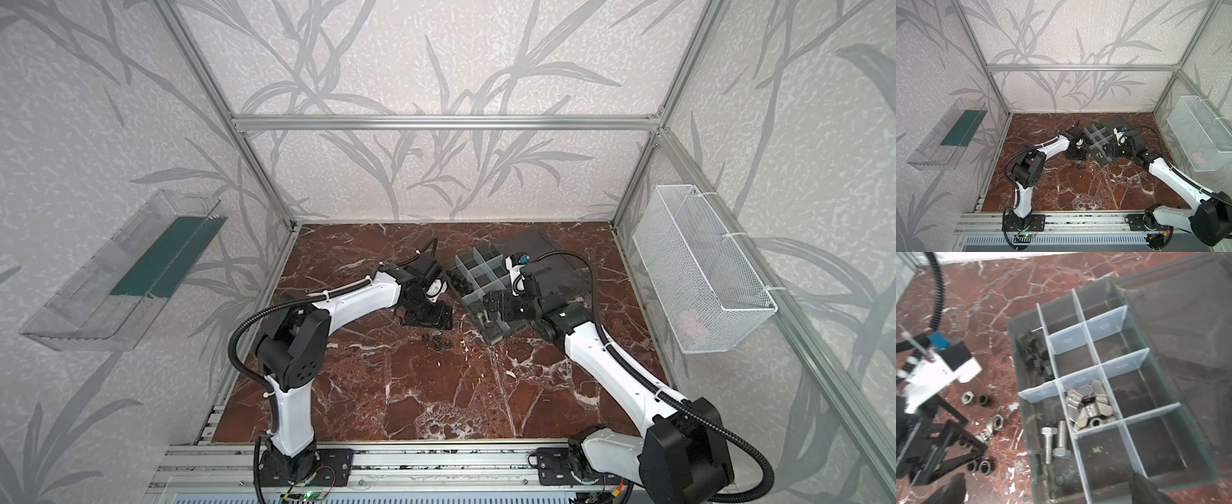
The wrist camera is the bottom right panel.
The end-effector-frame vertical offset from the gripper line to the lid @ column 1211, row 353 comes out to 2 centimetres up.
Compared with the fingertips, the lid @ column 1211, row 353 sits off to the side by 25 centimetres to the right.
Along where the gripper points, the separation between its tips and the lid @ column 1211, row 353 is 18 centimetres.
